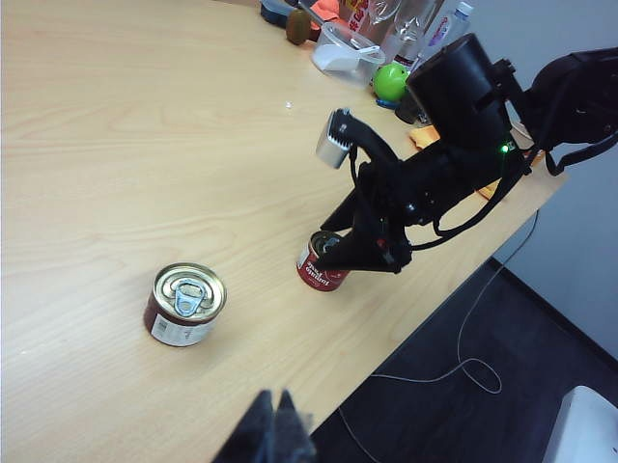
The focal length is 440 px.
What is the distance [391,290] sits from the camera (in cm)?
51.1

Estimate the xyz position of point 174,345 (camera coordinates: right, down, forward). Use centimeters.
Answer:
(-11.0, 8.7, 33.8)

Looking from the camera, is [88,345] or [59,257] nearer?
[88,345]

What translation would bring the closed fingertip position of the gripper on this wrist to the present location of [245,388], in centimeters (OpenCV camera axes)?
(-4.6, 8.2, 24.4)

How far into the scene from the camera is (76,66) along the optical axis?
563mm

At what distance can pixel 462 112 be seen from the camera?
0.341 metres

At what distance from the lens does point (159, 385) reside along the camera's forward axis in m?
0.312

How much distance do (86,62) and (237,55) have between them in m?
0.315

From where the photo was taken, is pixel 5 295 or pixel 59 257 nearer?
pixel 5 295

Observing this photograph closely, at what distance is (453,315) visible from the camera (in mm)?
1811

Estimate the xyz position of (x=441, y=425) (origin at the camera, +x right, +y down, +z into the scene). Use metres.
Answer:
(0.386, 0.599, 1.364)

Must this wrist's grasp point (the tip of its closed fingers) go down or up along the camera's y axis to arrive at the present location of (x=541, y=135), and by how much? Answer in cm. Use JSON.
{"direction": "up", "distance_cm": 11.1}

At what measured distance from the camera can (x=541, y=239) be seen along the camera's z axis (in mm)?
2026

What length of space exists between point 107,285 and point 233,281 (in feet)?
0.352

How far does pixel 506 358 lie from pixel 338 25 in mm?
1412

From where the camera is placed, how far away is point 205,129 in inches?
23.17

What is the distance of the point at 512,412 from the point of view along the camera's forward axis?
5.066ft

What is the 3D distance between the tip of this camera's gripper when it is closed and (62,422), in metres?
0.241

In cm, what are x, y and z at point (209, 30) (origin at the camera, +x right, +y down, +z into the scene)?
(-21.1, -39.6, 86.1)

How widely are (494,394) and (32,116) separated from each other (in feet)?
5.281

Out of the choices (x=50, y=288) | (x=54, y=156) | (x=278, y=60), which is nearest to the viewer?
(x=50, y=288)

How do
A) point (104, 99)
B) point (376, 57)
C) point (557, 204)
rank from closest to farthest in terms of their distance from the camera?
point (104, 99)
point (376, 57)
point (557, 204)

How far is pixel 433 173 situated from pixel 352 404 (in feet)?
3.483

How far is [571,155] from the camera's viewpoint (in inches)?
13.43

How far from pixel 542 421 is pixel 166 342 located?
5.443ft

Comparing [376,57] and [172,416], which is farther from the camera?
[376,57]

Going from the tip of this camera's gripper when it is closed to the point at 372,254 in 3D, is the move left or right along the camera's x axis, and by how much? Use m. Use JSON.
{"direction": "right", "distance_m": 0.059}
